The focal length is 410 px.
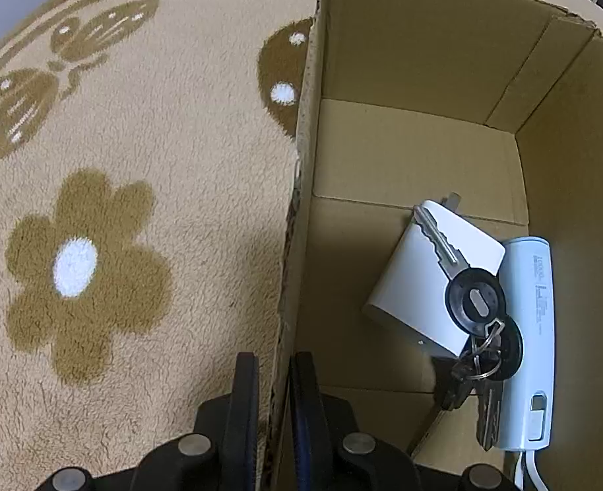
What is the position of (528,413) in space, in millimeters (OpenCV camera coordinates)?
(110, 78, 161)

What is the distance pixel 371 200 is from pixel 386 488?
171 mm

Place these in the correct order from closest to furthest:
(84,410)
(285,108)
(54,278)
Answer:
(84,410) < (54,278) < (285,108)

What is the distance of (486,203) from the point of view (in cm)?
22.2

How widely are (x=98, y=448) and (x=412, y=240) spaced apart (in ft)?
0.621

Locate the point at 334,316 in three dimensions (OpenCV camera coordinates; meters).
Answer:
(0.016, 0.035, 0.199)

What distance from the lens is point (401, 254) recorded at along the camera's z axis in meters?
0.187

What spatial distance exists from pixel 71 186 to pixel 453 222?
22.3cm

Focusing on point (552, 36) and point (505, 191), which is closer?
point (552, 36)

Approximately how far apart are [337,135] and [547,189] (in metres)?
0.128

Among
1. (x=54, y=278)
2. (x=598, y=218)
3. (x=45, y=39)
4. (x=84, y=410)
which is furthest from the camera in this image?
(x=45, y=39)

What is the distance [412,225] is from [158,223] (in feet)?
0.441

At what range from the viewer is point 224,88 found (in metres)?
0.249

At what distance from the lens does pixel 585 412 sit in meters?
0.141

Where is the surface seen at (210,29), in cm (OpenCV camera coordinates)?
(-6.6, -16.4, 27.3)

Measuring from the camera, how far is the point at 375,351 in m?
0.194

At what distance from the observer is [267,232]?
21.3cm

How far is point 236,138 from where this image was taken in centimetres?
23.5

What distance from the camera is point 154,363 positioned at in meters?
0.189

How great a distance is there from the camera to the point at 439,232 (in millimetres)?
188

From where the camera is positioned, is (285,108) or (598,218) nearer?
(598,218)

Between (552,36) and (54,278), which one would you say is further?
(54,278)

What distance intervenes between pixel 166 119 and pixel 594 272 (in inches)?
10.08
